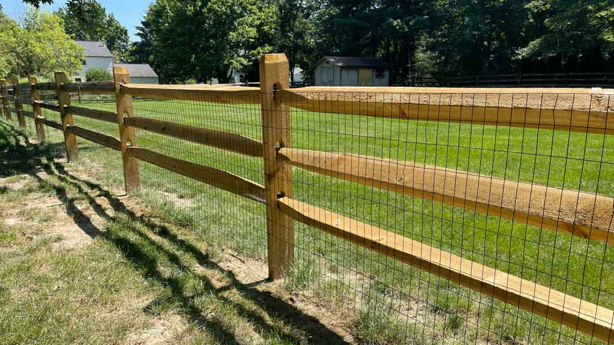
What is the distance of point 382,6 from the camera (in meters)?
44.4

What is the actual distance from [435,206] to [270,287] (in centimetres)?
253

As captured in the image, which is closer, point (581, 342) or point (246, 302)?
point (581, 342)

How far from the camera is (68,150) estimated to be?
8.42 m

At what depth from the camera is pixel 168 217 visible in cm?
527

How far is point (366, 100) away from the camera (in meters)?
2.75

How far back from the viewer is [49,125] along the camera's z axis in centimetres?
947

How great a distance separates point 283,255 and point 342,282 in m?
0.53

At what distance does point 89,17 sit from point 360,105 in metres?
10.9

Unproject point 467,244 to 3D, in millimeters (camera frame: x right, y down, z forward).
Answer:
(1527, 680, 4305)

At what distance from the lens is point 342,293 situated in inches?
133

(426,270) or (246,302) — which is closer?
(426,270)

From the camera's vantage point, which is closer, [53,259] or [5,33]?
[53,259]

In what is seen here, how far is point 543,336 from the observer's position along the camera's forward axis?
99.0 inches

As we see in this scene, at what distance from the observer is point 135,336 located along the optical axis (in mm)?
3002

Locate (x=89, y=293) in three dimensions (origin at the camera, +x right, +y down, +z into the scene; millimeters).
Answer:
(-1669, 925, 3477)

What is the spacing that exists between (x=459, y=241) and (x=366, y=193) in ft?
5.55

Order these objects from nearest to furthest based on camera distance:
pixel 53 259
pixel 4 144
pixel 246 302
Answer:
pixel 246 302 → pixel 53 259 → pixel 4 144

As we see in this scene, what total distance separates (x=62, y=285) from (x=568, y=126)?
143 inches

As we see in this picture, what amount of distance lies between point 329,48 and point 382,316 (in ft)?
162

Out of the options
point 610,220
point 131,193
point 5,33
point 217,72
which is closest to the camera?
point 610,220

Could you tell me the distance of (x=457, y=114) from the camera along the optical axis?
7.48 ft

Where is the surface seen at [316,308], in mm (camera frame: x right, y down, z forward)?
(72, 991, 3299)
